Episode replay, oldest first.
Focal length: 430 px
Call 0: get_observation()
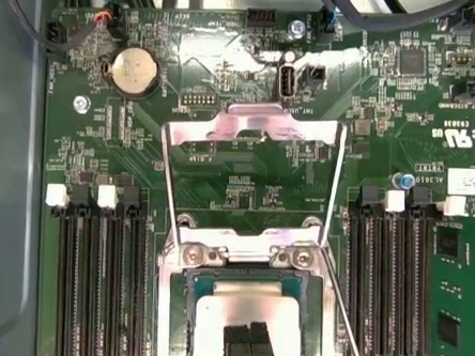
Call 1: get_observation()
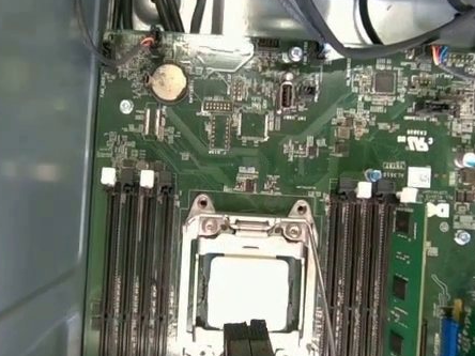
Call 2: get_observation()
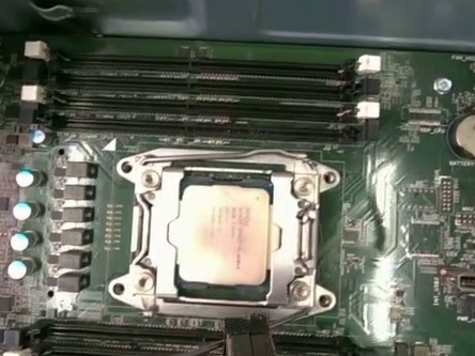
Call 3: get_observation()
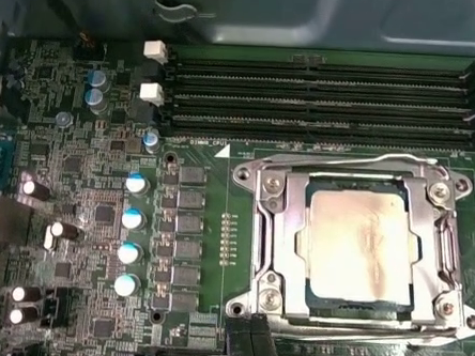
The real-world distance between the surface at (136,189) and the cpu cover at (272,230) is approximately 2.3 inches.
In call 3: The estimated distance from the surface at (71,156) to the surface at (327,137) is 4.4 inches.
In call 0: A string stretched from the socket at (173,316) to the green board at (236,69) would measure 4.3 inches.
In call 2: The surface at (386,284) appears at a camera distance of 7.7 inches.
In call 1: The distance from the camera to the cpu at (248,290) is 9.1 inches.
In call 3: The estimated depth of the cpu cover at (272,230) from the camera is 6.9 inches.
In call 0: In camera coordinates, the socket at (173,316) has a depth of 7.1 inches.
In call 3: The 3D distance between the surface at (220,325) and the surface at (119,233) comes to 2.2 inches.
